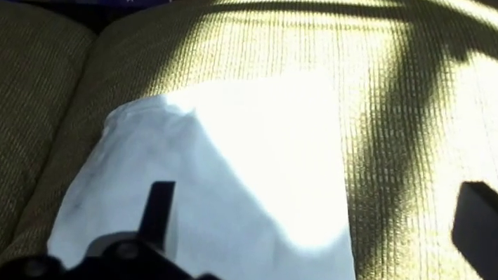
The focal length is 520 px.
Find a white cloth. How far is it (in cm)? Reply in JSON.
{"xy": [237, 138], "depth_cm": 33.5}
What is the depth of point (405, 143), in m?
0.345
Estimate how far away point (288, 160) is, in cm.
32.5
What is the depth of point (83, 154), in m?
0.395
